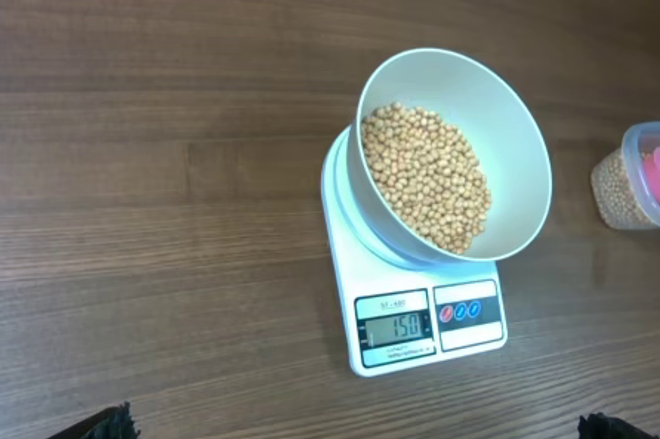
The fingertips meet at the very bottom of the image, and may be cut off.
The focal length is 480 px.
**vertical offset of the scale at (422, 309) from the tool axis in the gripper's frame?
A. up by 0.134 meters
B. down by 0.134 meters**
B

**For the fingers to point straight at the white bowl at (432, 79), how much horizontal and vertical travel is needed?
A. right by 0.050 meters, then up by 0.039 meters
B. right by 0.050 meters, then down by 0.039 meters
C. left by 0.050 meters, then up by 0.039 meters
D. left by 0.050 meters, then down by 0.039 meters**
A

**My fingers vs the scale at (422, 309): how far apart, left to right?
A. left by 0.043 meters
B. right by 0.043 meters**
B

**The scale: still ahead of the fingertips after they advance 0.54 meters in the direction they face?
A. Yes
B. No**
B

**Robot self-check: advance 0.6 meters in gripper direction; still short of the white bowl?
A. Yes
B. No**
B

